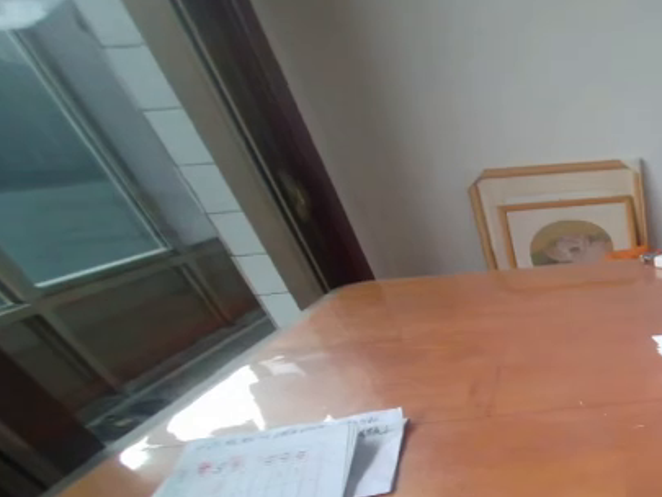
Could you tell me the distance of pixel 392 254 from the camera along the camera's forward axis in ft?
5.595

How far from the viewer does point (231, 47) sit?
1.422 metres

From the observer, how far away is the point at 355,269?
158.4cm

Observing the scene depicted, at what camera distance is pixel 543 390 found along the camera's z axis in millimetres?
562

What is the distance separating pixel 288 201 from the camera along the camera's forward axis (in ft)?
4.893

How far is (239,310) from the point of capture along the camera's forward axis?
4198 mm

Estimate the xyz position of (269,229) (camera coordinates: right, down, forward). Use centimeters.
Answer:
(-12.5, -4.9, 151.9)

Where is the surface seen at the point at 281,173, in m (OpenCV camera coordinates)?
(-0.085, -0.209, 1.491)

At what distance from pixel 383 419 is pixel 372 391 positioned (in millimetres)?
136

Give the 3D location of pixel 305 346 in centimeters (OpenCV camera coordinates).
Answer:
(-5.3, 20.4, 96.5)

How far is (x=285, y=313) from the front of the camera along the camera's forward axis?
5.397ft

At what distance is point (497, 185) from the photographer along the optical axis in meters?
1.610

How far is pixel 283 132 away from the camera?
1.484 meters
